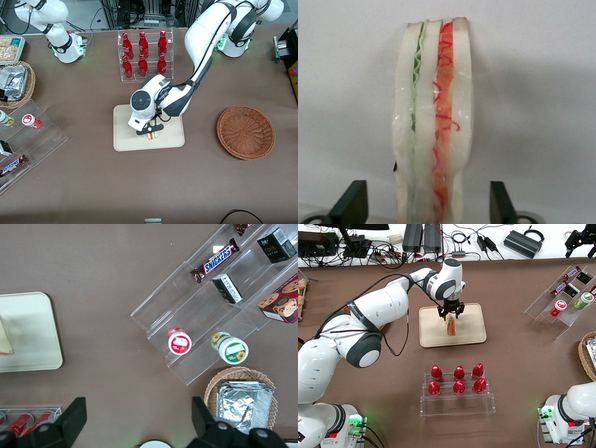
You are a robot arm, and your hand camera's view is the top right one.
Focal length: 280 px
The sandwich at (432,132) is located 4 cm from the end effector's fingertips.
